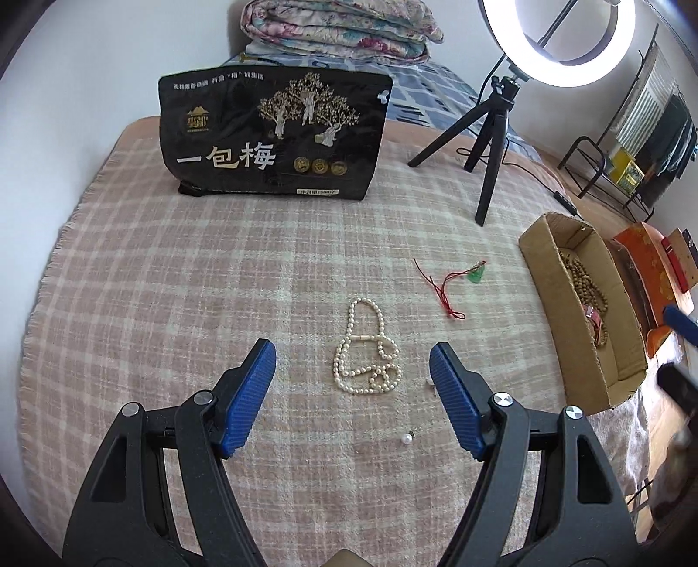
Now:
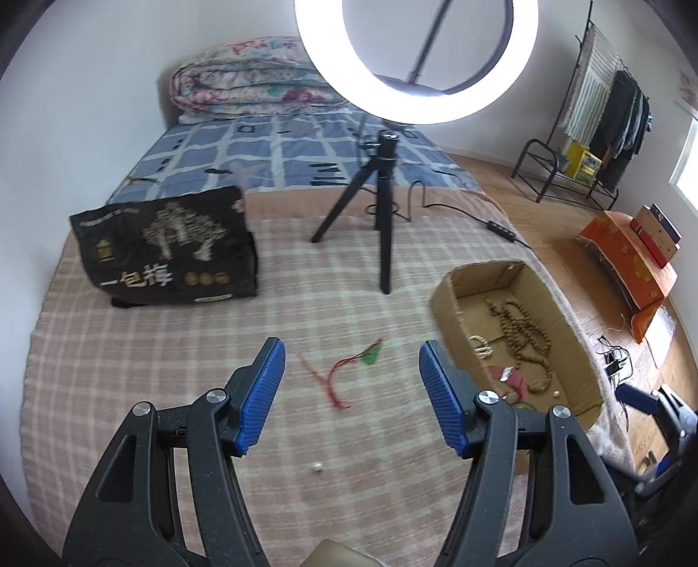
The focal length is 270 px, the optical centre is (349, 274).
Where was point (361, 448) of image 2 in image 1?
[471, 364]
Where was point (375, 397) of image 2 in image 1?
[481, 315]
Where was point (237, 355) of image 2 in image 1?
[345, 252]
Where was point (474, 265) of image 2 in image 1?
[560, 216]
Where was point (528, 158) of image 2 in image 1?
[577, 154]
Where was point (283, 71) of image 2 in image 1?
[362, 18]
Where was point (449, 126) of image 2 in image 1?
hidden
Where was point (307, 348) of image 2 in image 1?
[419, 255]
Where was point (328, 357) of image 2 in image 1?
[440, 268]
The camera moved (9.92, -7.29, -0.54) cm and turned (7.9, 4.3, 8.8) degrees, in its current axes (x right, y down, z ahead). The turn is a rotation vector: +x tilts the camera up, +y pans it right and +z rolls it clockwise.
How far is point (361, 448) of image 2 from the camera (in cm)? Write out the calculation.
Match in image 1: (471, 364)
Lens distortion: too large to triangulate
Estimated depth ≈ 22.3 cm
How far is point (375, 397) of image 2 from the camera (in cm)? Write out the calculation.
Match in image 1: (481, 315)
Lens distortion: too large to triangulate
Estimated depth ≈ 26.3 cm
